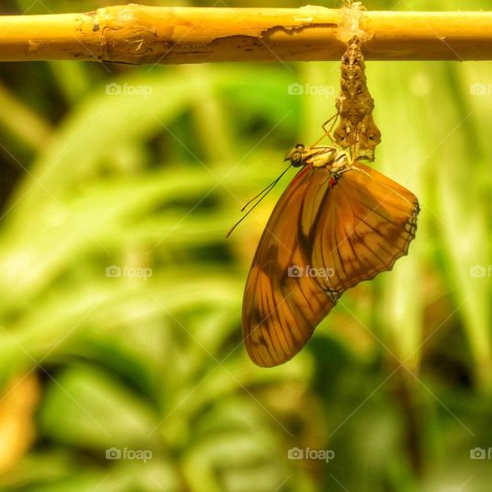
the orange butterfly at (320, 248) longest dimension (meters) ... 0.05
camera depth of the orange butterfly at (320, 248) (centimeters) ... 26
